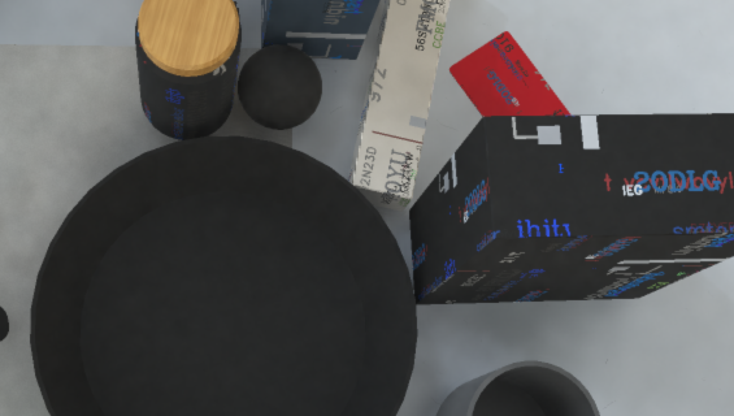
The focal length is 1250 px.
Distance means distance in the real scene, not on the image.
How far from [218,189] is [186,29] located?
0.15 m

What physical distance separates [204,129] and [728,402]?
396 millimetres

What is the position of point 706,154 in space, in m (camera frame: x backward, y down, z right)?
(-0.655, -0.028, 0.176)

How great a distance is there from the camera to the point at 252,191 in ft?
2.73

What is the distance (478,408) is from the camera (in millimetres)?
824

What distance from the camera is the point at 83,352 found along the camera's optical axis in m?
0.79

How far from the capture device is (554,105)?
884 millimetres

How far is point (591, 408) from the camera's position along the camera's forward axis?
739 mm

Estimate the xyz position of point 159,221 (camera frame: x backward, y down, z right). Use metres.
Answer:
(-0.820, 0.009, -0.138)

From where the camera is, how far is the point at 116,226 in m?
0.81

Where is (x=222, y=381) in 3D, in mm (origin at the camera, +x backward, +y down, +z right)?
(-803, 112, -93)

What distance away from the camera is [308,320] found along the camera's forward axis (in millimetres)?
820

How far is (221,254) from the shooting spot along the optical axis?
0.82 meters

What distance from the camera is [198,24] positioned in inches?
27.92
